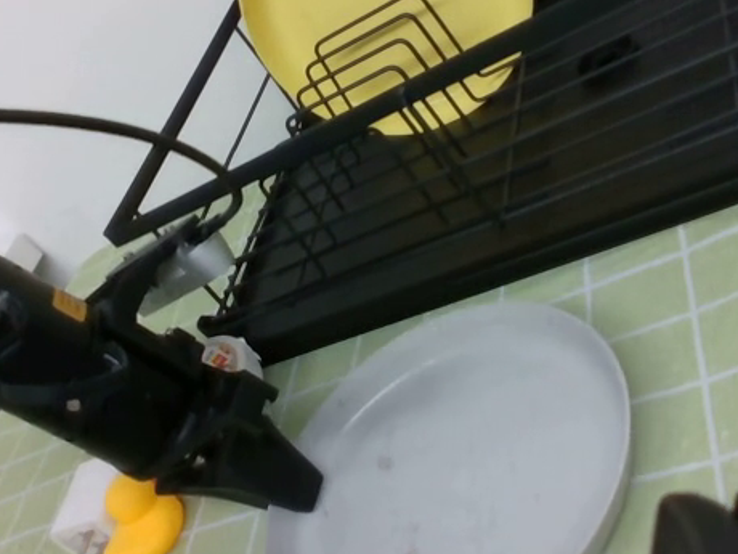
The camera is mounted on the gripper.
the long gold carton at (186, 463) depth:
Long gold carton not found
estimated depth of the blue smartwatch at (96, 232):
Can't see any blue smartwatch
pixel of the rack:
(658, 156)
